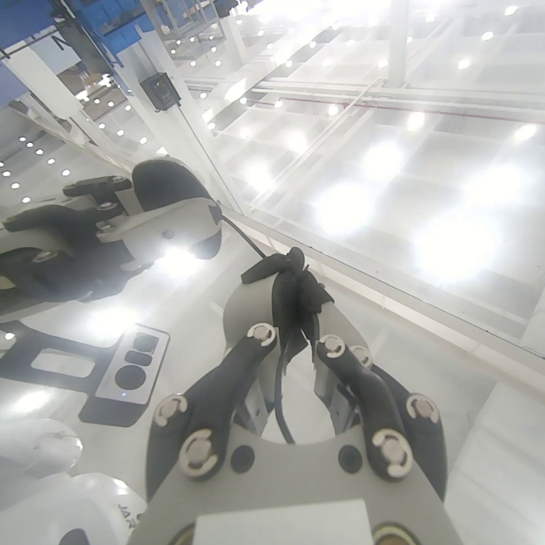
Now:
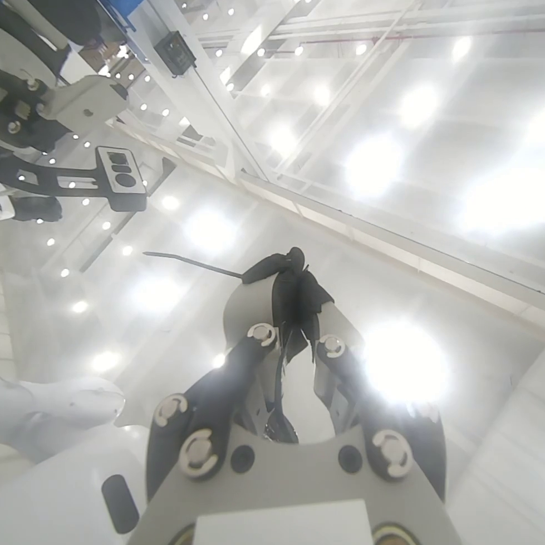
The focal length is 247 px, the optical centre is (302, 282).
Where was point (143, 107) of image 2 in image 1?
[119, 132]
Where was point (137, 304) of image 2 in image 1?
[86, 333]
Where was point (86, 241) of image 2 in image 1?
hidden
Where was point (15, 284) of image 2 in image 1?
out of view
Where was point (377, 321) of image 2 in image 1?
hidden
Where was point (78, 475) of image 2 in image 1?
[32, 532]
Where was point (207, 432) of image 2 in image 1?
on the gripper
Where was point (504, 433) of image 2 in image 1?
[464, 470]
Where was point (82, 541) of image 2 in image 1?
out of view
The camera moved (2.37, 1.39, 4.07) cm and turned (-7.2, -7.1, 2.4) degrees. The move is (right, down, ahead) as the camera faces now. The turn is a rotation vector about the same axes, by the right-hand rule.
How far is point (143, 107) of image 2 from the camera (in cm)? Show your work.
Match in image 1: (119, 132)
Lens distortion: small
Corrected for the turn = (119, 132) rotated by (7.2, 7.1, -2.4) degrees = (143, 109)
Disparity in y = 109 - 107 = 2 px, too small to triangulate
Estimated depth ≈ 567.9 cm
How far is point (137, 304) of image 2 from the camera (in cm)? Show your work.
Match in image 1: (86, 333)
Lens distortion: small
Corrected for the turn = (86, 333) rotated by (7.2, 7.1, -2.4) degrees = (140, 306)
Disparity in x = 140 - 137 = 3 px, too small to triangulate
Estimated depth ≈ 463.5 cm
